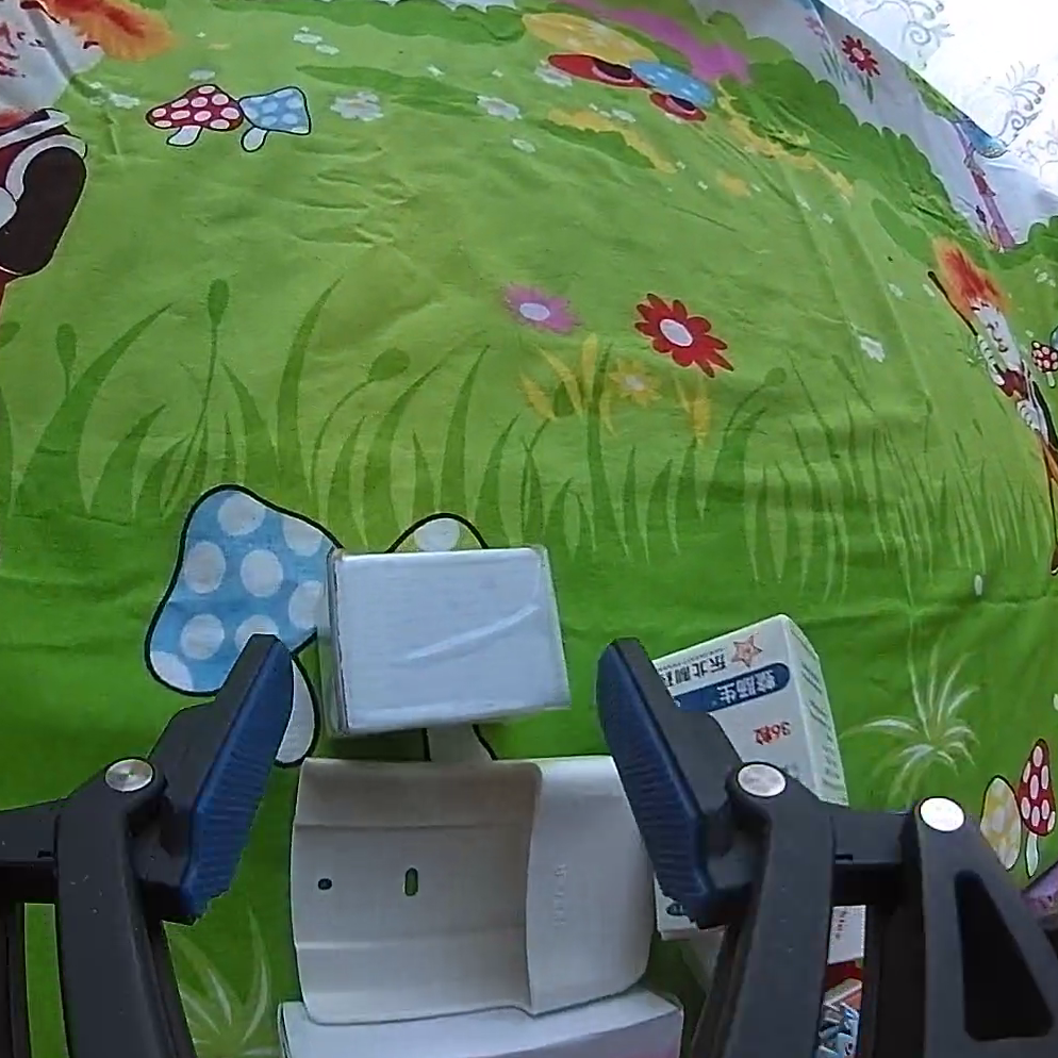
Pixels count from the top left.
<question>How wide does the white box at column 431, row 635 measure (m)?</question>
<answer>Just about 0.044 meters.</answer>
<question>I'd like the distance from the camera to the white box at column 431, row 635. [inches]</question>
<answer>Looks like 4.7 inches.</answer>
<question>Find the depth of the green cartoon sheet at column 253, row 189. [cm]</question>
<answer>19.9 centimeters, roughly.</answer>
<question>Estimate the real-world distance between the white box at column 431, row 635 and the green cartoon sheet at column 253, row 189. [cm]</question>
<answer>16.1 centimeters or so.</answer>
